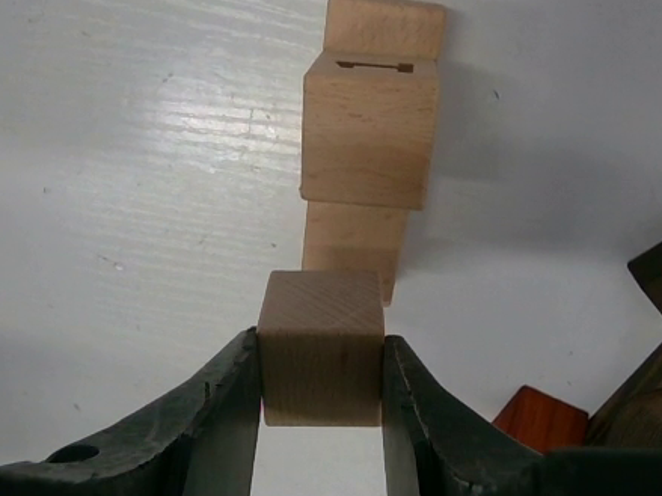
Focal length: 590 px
### If you faced the camera, which of your ears, left or right, would be nearer to the reddish block @ (537,419)?
left

### Going to the reddish block @ (537,419) after the light tan cube @ (323,321), would the gripper head left or right?
right

